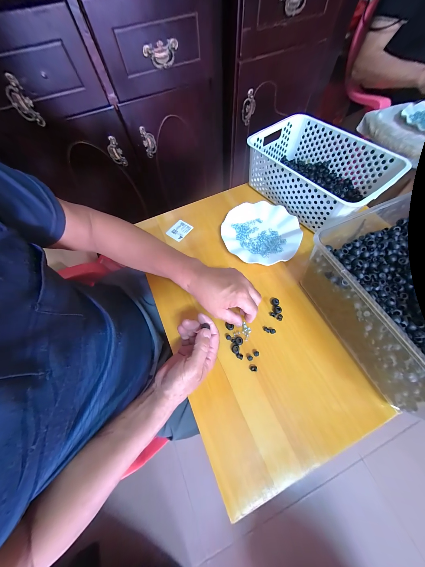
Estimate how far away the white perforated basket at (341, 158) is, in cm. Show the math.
Opposite edges: (247, 138), (377, 197)
Actual span ~ 36.0 cm
Apparent span = sqrt((377 - 247)**2 + (197 - 138)**2) = 143 px
Focal length ~ 180 px
Distance = focal length * actual span / apparent span = 180 * 36.0 / 143 = 45.3 cm
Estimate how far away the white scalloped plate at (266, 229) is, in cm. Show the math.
Opposite edges: (220, 233), (302, 233)
Actual span ~ 20.1 cm
Apparent span = 302 - 220 = 82 px
Distance = focal length * actual span / apparent span = 180 * 20.1 / 82 = 44.1 cm
